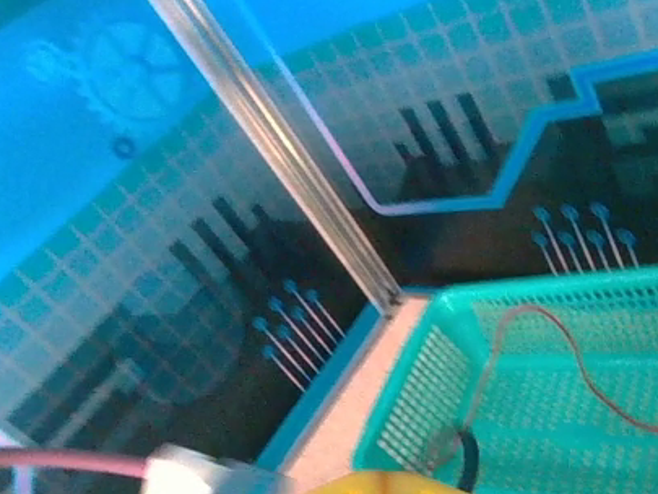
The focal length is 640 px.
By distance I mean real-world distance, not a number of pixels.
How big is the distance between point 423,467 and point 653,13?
48.8 centimetres

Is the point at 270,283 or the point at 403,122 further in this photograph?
the point at 270,283

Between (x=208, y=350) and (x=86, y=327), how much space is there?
16.2 cm

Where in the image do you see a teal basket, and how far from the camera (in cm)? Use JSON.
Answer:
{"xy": [571, 420], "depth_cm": 63.8}

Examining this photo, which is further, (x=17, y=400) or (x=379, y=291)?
(x=379, y=291)

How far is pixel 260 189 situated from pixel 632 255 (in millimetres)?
496

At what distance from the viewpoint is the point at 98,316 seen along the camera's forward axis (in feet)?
2.501

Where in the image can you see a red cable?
[592,387]

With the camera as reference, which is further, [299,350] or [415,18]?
[299,350]

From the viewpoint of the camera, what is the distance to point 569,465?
59.8 cm

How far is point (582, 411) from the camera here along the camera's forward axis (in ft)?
2.091

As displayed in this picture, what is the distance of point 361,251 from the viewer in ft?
3.264

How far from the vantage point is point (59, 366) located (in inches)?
28.82

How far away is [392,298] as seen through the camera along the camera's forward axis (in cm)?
103.1

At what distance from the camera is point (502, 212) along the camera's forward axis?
0.770 m

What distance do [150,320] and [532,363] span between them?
0.466 meters

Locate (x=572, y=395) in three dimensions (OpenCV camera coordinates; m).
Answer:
(0.262, 0.160, 0.660)

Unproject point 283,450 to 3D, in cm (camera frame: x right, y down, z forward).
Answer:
(-6.3, 28.3, 88.0)

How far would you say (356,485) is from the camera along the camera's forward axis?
84mm
